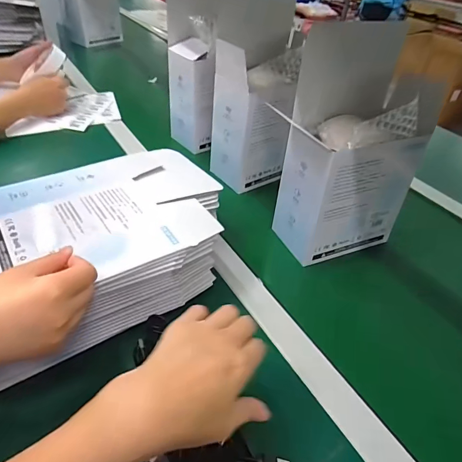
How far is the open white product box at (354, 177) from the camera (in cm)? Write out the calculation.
Opposite edges: (352, 21), (352, 253)
True span ≈ 32.1 cm
Span in the image = 253 − 21 = 232 px
Focal length ≈ 360 px
Distance from the camera = focal length × true span ÷ span in the image = 360 × 32.1 ÷ 232 = 49.8 cm
